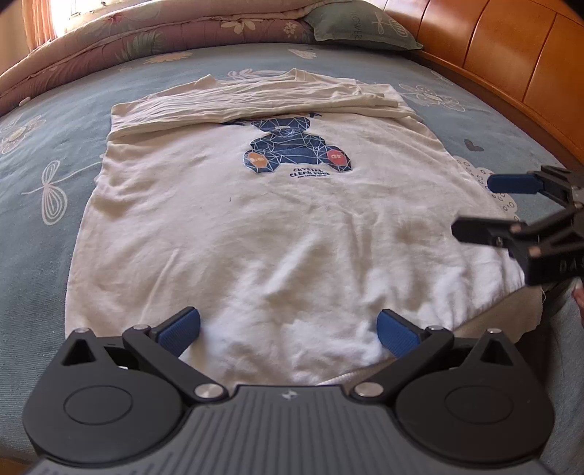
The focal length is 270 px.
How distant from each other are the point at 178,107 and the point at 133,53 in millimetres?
670

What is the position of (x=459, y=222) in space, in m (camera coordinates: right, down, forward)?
(0.107, -0.015, 0.146)

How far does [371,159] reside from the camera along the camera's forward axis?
260mm

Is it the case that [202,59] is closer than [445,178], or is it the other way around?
[445,178]

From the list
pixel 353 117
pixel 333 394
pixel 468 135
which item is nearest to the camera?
pixel 333 394

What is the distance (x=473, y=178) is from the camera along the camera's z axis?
27.4 cm

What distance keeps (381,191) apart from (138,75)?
1.980 ft

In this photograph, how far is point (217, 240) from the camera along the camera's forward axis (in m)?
0.177

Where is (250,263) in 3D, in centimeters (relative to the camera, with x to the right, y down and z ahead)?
(-2.4, 1.0, 16.9)

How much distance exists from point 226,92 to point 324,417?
41.1cm

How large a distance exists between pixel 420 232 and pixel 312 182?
3.83 inches

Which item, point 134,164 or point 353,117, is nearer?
point 134,164

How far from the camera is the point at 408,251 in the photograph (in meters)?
0.185

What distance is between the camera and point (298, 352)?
0.439 ft

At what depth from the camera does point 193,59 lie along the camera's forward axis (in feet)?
1.834

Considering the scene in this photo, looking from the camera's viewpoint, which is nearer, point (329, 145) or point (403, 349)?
point (403, 349)

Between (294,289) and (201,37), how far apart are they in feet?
3.044

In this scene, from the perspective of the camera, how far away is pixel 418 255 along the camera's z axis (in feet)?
0.606

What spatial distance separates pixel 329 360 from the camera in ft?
0.430

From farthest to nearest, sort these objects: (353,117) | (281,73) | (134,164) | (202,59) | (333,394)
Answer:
(202,59)
(281,73)
(353,117)
(134,164)
(333,394)

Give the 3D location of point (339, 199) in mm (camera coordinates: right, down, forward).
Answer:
(40, -37, 211)

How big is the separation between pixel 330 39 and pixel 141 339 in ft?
3.120

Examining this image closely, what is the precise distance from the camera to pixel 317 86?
38.0cm
